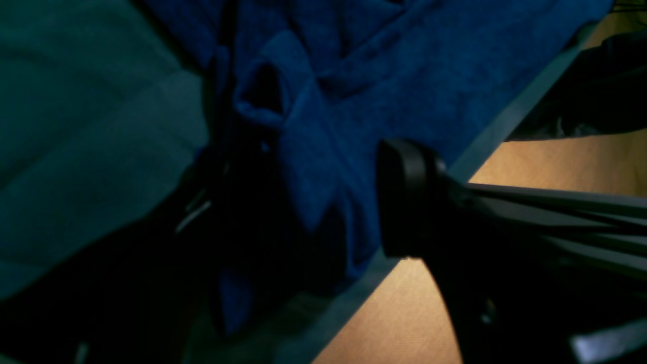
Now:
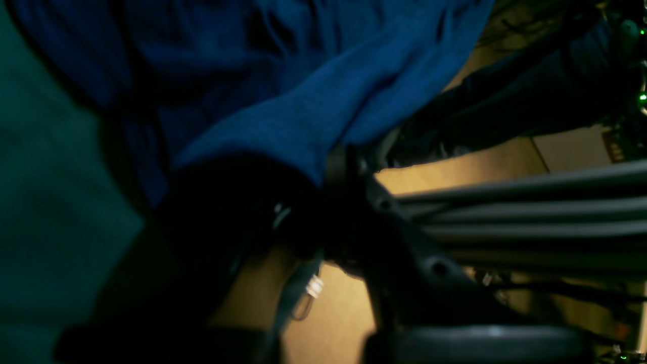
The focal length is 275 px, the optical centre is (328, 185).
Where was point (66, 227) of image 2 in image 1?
[170, 189]
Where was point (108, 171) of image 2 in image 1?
[209, 137]
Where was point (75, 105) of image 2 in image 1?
[182, 63]
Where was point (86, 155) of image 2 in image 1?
[190, 118]
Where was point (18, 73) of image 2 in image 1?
[132, 25]
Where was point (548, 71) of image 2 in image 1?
out of view
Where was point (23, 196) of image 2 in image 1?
[135, 156]
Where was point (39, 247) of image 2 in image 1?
[147, 206]
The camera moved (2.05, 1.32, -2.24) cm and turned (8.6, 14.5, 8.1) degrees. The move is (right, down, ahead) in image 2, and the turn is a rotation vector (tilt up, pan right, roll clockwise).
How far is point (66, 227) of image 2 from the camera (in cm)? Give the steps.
Same point in image 1: (170, 189)
Lens distortion: small
Without the rotation = (170, 189) rotated by (-8.6, -14.5, -8.1) degrees = (60, 270)
Parallax in y = 270 − 227 = 43 px
Pixels from centre = 270 − 185 = 85 px
Depth = (focal length × move down − pixels from centre × move ahead) ÷ parallax = (275 × 1.32 − 85 × (-2.24)) ÷ 43 = (363 − (-190.4)) ÷ 43 = 553.4 ÷ 43 = 12.9 cm
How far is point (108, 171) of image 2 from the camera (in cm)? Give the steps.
Same point in image 1: (209, 137)
Lens distortion: small
Without the rotation = (209, 137) rotated by (-8.6, -14.5, -8.1) degrees = (112, 200)
Parallax in y = 200 − 171 = 29 px
Pixels from centre = 200 − 185 = 15 px
Depth = (focal length × move down − pixels from centre × move ahead) ÷ parallax = (275 × 1.32 − 15 × (-2.24)) ÷ 29 = (363 − (-33.6)) ÷ 29 = 396.6 ÷ 29 = 13.7 cm
